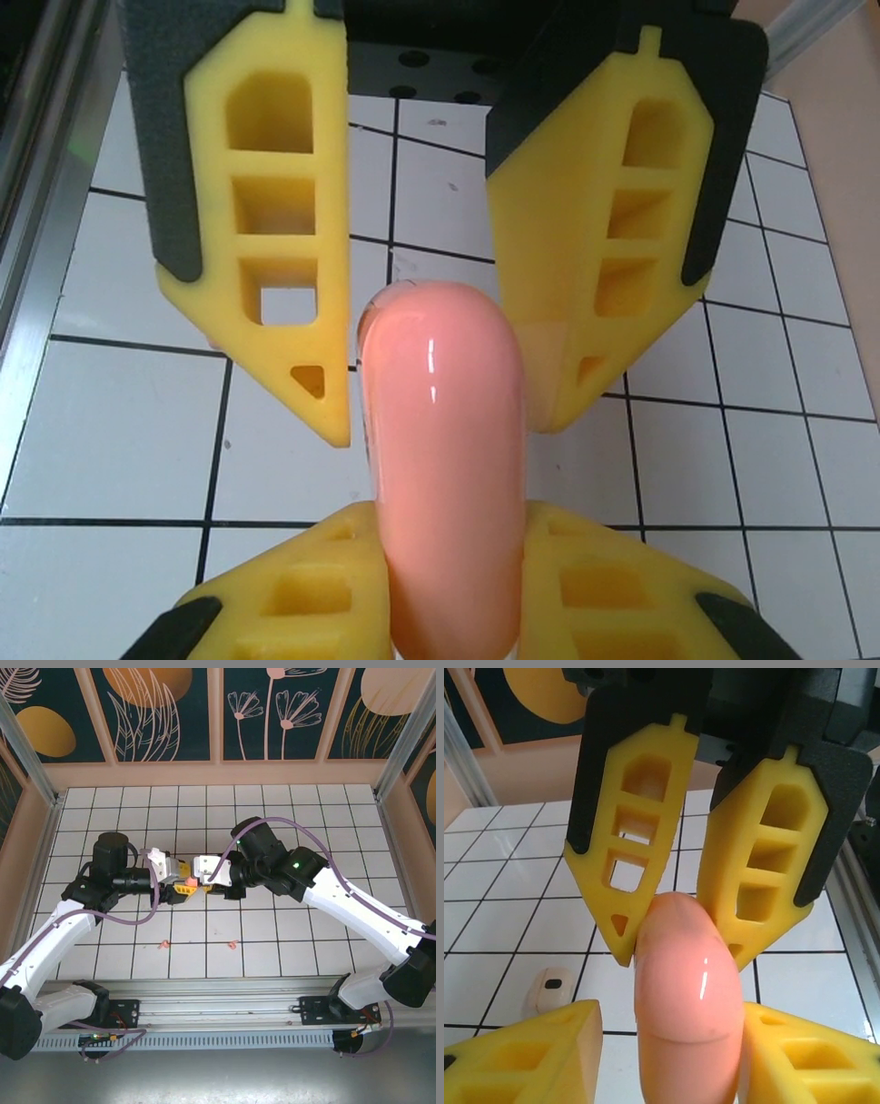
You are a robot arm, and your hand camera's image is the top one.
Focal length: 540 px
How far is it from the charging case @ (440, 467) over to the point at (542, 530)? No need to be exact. 21 millimetres
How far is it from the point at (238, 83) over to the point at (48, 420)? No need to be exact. 305 millimetres
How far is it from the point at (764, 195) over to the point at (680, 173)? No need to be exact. 613 millimetres
